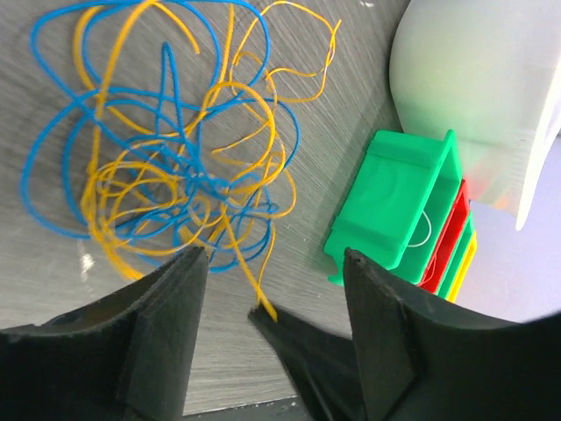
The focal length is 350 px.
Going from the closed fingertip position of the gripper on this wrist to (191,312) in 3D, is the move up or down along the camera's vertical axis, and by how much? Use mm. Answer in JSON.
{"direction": "down", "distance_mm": 18}

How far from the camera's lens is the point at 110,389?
0.066 metres

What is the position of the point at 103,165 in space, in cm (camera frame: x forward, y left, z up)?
(16.6, 8.6, 2.3)

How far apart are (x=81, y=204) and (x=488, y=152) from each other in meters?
0.346

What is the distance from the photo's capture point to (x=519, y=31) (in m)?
0.255

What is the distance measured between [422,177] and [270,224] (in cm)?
15.4

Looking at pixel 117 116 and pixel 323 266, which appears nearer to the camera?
pixel 117 116

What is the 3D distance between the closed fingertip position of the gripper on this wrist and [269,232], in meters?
0.135

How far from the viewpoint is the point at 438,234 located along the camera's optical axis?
40.3 cm

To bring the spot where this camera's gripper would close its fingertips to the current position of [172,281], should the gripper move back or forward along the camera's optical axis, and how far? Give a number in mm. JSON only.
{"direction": "back", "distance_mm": 46}

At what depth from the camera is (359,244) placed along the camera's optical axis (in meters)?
0.336

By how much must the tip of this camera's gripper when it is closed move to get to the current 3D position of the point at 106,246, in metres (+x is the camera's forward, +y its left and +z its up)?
(0.025, 0.086, 0.001)

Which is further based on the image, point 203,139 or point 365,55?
point 365,55

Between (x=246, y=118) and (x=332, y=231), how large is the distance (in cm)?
17.4

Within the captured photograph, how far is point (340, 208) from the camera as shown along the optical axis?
366 millimetres

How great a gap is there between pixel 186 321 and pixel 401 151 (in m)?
0.291

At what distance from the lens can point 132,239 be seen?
190 mm

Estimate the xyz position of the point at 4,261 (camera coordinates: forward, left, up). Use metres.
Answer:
(0.147, 0.120, -0.021)

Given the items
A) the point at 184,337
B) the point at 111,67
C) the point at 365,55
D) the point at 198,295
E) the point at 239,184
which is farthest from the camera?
the point at 365,55

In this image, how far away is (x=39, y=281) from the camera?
0.160 m

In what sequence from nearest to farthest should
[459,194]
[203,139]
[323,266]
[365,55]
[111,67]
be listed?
[111,67] < [203,139] < [365,55] < [323,266] < [459,194]

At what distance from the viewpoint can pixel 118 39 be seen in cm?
15.5

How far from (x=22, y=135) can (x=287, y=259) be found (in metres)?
0.222

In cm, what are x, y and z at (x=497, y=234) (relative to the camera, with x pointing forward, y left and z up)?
(82.3, -52.2, -5.4)

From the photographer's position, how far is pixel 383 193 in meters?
0.342

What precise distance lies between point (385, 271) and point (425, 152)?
0.253 m

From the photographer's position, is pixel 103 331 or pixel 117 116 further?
pixel 117 116
